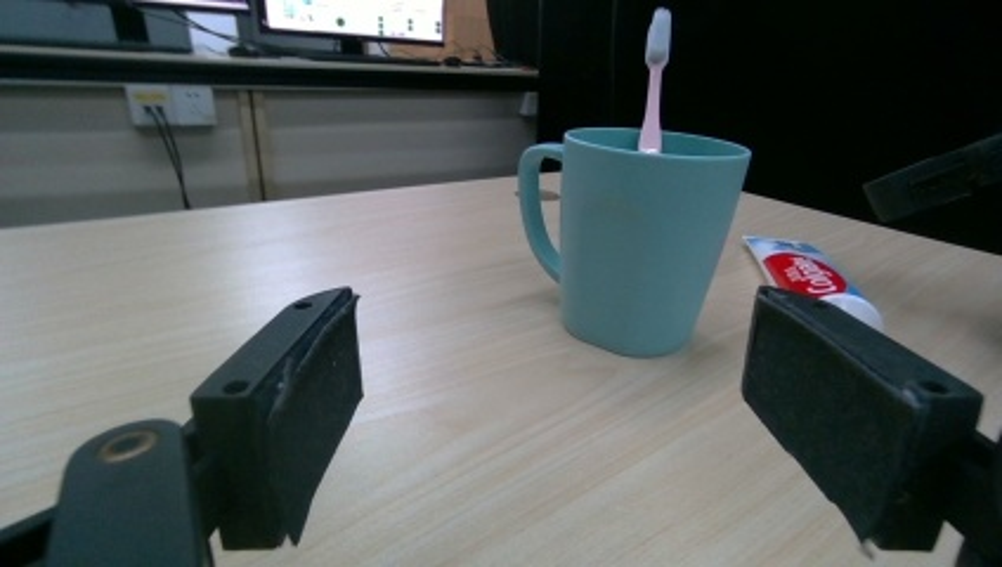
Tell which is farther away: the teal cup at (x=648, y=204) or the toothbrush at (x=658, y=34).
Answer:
The more distant is the toothbrush.
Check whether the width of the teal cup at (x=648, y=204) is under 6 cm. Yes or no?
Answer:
no
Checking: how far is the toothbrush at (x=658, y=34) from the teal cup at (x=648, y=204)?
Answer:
Somewhere around 126 mm.
